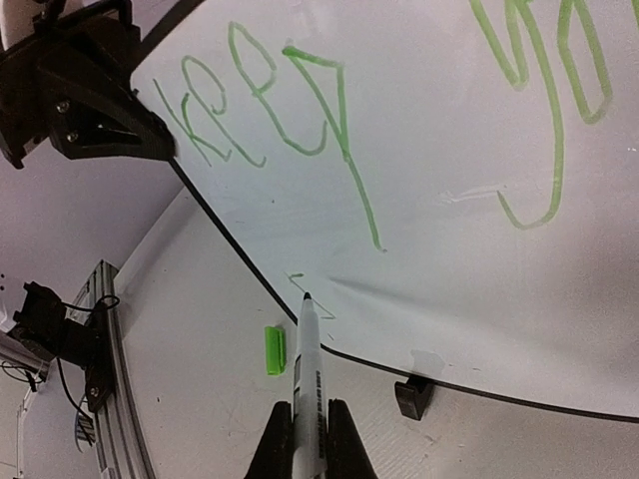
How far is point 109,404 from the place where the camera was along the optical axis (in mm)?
363

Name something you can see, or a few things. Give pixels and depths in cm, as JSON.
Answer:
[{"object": "white marker pen", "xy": [307, 369], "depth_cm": 10.6}]

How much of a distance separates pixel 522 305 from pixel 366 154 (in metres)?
0.070

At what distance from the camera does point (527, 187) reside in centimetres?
6.8

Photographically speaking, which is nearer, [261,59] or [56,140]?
[261,59]

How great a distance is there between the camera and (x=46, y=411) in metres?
0.490

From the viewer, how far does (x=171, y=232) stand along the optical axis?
20.10 inches

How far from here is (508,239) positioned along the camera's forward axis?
8.2 cm

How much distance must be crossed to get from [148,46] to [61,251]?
596mm

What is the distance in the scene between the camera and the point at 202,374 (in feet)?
1.029

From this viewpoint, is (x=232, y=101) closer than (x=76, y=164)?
Yes

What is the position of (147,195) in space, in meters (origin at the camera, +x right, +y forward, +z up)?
(-0.298, 0.571, 0.081)

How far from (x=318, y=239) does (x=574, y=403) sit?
14.5cm

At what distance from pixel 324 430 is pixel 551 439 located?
0.491ft

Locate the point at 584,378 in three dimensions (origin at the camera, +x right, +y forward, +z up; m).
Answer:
(0.110, 0.101, -0.056)

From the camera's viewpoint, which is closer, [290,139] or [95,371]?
[290,139]

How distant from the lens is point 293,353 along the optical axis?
267mm

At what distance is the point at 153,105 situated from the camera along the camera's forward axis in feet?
0.412
